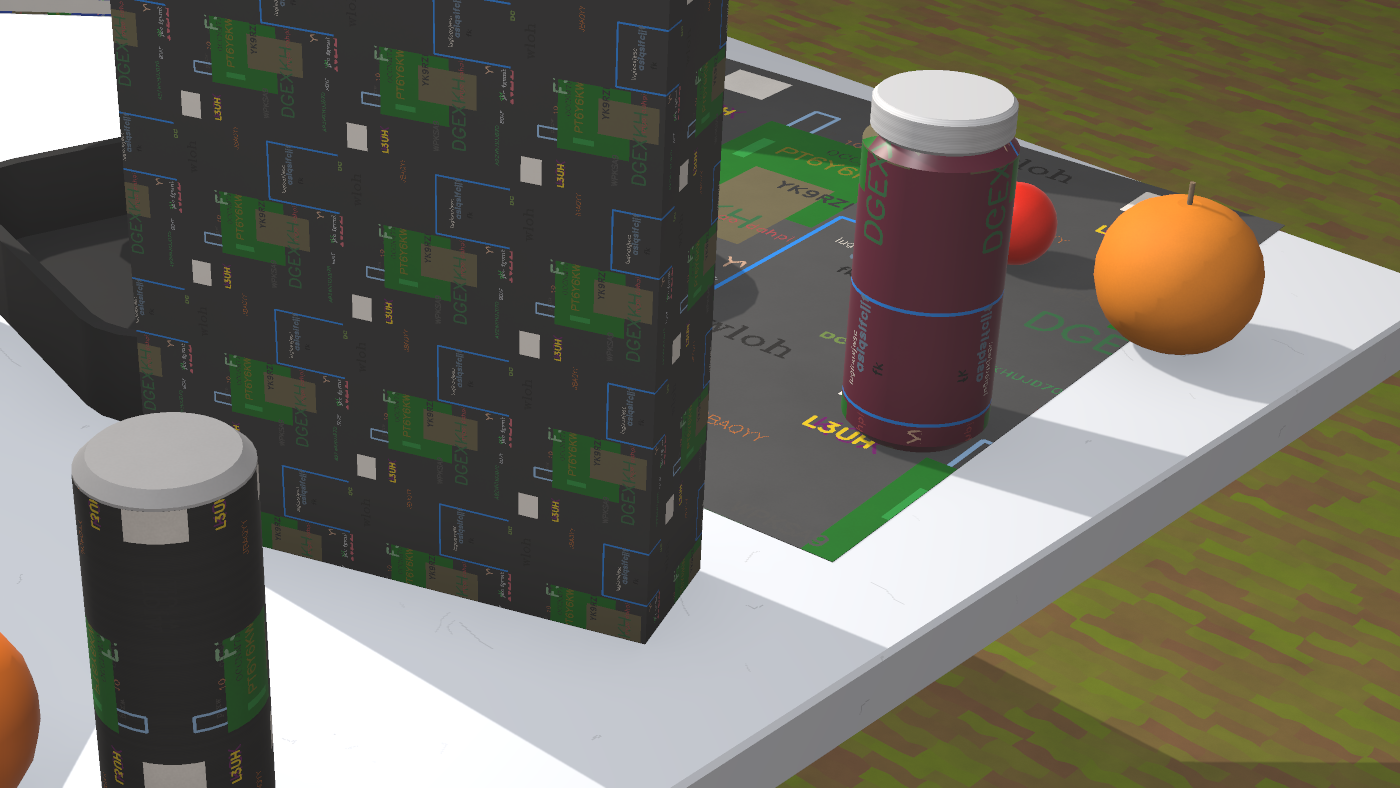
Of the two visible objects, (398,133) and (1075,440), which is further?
(1075,440)

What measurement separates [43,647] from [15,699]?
111mm

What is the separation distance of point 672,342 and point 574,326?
0.111ft

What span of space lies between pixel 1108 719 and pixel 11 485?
3.712 feet

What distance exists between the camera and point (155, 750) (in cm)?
70.7

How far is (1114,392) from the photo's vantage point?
1.030 meters

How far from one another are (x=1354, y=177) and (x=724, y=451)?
6.767ft

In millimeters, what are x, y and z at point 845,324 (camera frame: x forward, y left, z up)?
(1077, -66, 32)

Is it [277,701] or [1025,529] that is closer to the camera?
[277,701]

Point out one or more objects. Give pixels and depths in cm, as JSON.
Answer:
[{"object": "jar", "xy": [930, 259], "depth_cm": 92.8}]

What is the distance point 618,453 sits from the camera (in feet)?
2.668

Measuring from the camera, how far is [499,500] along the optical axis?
2.759 feet

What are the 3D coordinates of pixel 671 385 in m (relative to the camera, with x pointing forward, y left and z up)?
(0.812, 0.010, 0.003)

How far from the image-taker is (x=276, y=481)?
87.5 centimetres

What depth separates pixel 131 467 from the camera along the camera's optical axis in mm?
679

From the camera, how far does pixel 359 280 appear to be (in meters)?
0.821

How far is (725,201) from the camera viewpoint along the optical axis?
1.192 m

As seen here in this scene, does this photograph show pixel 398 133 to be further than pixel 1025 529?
No
